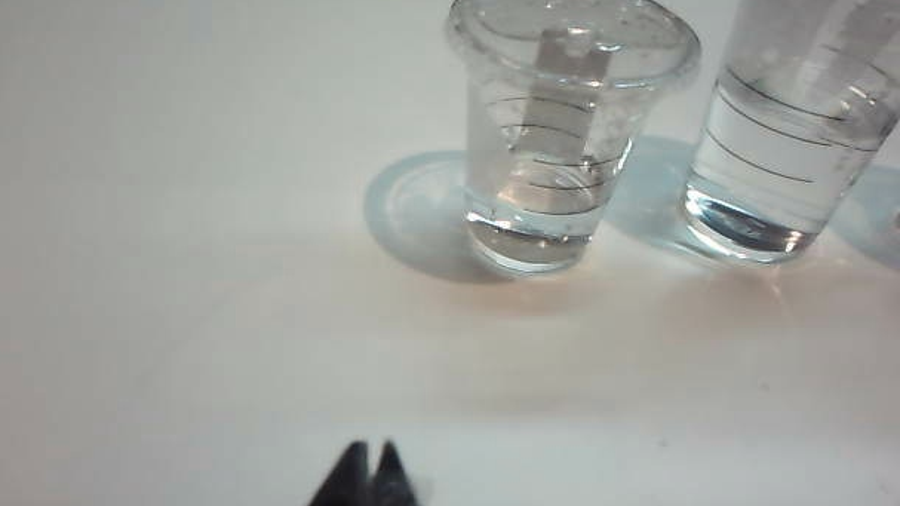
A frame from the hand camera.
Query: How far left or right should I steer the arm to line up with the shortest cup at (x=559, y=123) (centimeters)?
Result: Right by 5.2 centimeters
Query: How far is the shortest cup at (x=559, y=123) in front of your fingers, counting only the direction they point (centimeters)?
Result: 16.4 centimeters
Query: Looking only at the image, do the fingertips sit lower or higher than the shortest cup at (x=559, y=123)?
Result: Lower
